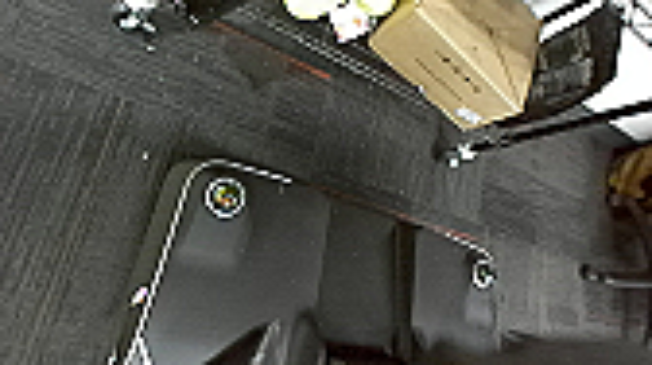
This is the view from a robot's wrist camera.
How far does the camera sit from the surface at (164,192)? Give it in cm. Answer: Roughly 53.1 cm.
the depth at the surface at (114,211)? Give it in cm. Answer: About 64.6 cm from the camera.
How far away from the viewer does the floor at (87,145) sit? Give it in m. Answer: The depth is 0.634 m.
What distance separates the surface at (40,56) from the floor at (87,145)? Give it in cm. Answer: Around 17.3 cm.
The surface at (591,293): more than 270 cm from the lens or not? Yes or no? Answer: no
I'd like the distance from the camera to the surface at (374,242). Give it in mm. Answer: Looks like 645 mm.
